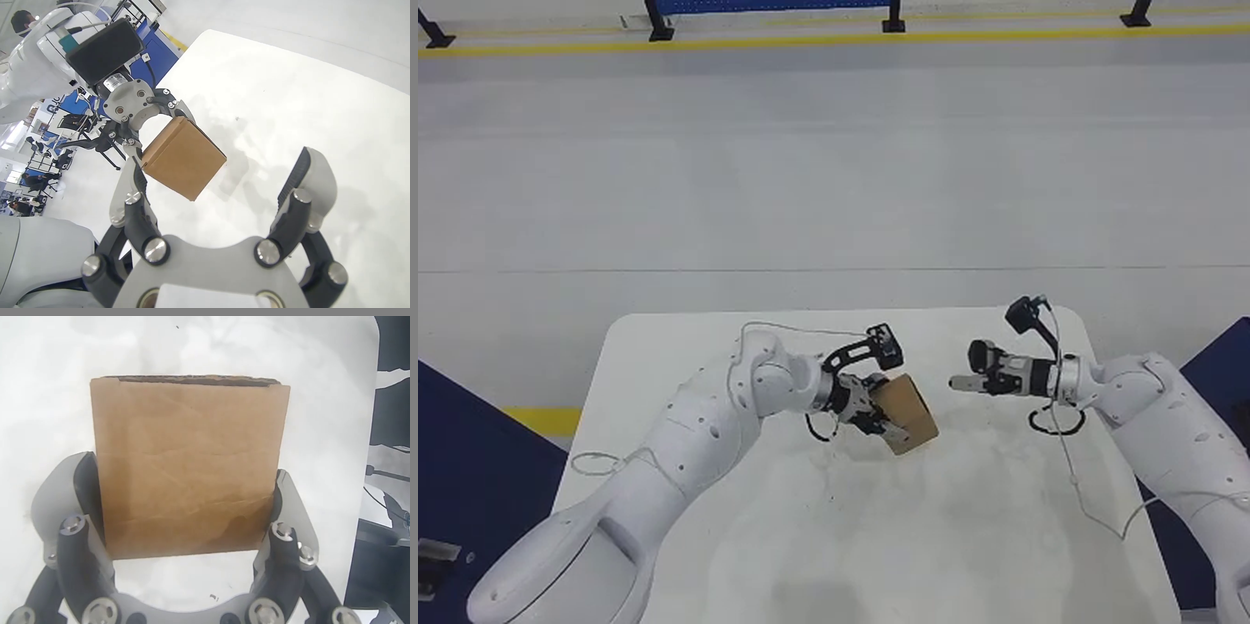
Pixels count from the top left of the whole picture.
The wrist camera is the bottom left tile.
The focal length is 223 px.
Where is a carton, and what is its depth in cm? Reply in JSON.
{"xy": [186, 466], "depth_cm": 9.3}
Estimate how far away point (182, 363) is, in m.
0.26
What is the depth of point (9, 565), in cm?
19.3
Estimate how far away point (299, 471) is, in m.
0.30
